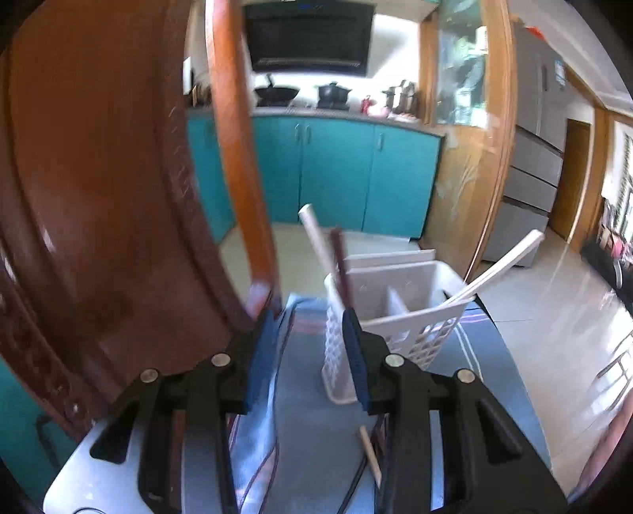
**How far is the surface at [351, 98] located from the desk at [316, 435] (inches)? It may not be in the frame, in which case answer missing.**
77.9 inches

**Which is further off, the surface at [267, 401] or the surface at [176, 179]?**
Farther: the surface at [267, 401]

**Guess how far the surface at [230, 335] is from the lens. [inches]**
Depth: 8.3 inches.

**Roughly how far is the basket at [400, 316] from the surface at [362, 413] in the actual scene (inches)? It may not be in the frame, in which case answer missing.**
Around 6.1 inches.

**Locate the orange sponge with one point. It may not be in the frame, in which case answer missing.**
missing

